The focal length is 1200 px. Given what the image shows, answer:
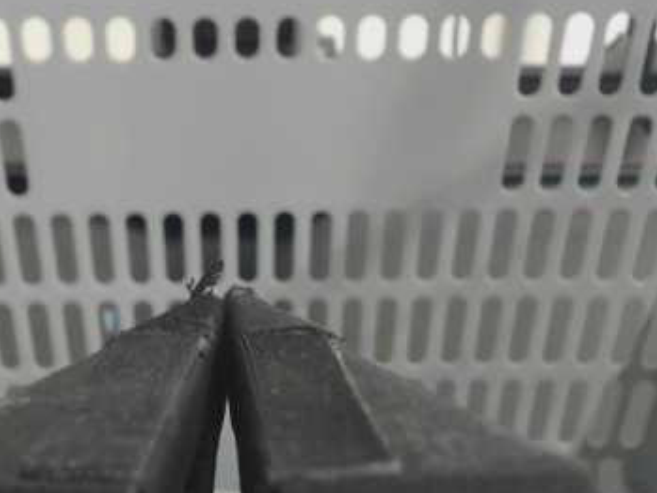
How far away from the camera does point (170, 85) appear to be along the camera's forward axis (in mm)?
477

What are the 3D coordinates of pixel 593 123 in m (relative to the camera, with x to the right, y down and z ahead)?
(0.113, -0.053, 0.521)

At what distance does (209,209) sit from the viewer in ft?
1.685

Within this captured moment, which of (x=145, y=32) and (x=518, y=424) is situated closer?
(x=145, y=32)

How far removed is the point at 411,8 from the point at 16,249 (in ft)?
0.650

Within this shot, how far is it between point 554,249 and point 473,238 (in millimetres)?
36

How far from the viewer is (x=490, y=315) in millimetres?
558

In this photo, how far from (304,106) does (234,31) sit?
1.75 inches

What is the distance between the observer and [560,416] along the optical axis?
1.872 ft

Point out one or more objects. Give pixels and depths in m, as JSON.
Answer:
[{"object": "basket wall", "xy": [460, 294], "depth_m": 0.543}]

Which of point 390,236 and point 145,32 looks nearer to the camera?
point 145,32

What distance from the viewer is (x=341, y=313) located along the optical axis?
1.776 ft

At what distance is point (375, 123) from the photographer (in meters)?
0.496

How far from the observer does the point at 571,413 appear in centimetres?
57.4

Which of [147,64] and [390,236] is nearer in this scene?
[147,64]

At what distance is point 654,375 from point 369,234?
0.153 metres

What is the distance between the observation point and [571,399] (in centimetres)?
57.2

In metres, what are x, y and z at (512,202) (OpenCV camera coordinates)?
(0.079, -0.019, 0.523)
